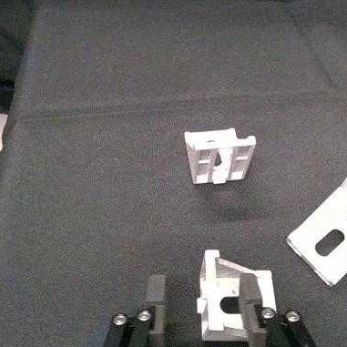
Q1. Order pixel (234, 133) and pixel (261, 287) by distance to the camera: which is closest?
A1. Pixel (261, 287)

Q2. How much more distant than pixel (212, 319) is pixel (162, 94)? No need to be exact.
A2. 0.10 m

Q3. depth check: pixel (294, 34) vs pixel (288, 264), which is farther
A3. Pixel (294, 34)

Q4. Judge whether pixel (30, 50) lies more than 0.6 m away from the camera. (Y/N)
A4. N

Q5. What's the spatial distance between pixel (30, 50) and pixel (261, 287)? No need to be exact.
A5. 0.25 m

